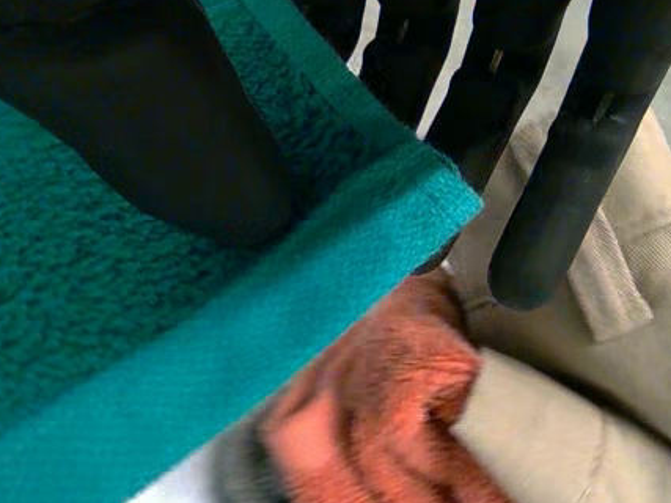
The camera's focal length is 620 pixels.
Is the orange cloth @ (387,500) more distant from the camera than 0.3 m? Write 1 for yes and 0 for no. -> 0
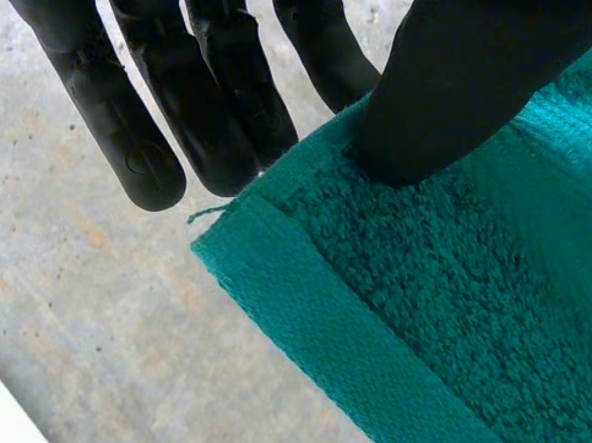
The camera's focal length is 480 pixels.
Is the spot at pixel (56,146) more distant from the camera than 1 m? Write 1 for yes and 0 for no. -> 0
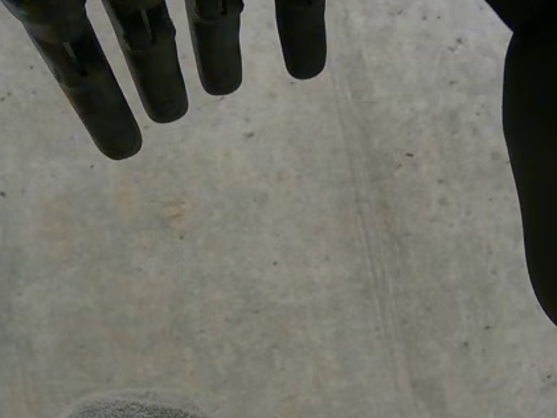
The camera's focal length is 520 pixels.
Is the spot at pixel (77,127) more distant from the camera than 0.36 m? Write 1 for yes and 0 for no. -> 1
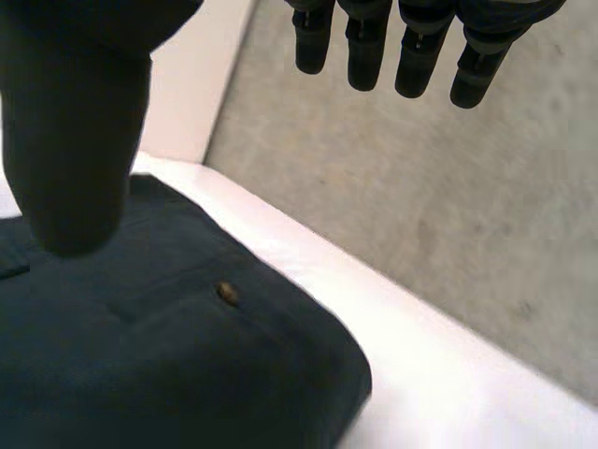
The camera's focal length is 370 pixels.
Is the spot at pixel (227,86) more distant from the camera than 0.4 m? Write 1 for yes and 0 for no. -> 1
